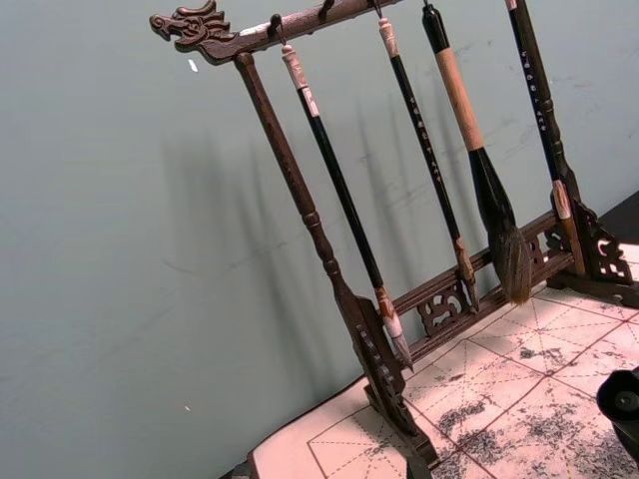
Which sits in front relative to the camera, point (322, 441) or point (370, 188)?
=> point (322, 441)
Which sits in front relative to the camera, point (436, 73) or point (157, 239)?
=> point (157, 239)
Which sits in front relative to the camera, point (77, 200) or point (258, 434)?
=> point (77, 200)
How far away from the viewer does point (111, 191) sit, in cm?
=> roughly 31.8 centimetres
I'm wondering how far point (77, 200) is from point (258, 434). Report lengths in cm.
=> roughly 27.4 centimetres
